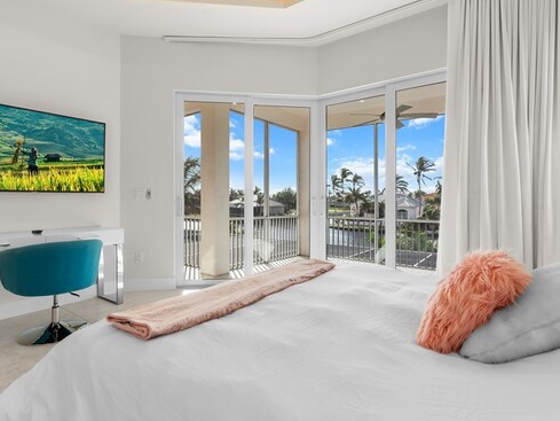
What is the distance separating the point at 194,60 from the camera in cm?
394

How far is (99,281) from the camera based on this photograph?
11.6ft

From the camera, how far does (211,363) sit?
38.6 inches

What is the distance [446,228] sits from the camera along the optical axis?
10.3 ft

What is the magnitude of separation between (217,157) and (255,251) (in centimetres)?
125

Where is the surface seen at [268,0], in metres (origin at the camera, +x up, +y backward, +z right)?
(1.99, -3.29, -0.11)

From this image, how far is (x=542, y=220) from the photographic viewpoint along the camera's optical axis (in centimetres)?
271

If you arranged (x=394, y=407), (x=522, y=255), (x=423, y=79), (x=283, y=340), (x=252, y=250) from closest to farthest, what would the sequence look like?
(x=394, y=407)
(x=283, y=340)
(x=522, y=255)
(x=423, y=79)
(x=252, y=250)

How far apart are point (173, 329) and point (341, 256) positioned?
351cm

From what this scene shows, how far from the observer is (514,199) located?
9.08 ft

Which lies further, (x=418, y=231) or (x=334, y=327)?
(x=418, y=231)

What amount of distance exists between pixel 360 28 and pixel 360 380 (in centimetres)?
372

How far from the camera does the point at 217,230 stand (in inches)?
167

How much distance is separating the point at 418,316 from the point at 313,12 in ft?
9.98

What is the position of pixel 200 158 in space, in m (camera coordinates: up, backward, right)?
(0.62, -4.15, -0.95)

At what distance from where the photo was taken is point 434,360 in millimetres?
1072

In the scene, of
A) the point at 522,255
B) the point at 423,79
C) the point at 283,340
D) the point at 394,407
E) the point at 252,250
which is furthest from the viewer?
the point at 252,250

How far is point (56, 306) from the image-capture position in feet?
8.70

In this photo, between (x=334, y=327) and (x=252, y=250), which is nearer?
(x=334, y=327)

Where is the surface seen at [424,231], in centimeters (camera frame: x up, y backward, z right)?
(-20, -373, 146)

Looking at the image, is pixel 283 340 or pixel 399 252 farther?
pixel 399 252

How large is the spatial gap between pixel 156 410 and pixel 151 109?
3.59m

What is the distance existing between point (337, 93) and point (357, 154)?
0.75 meters
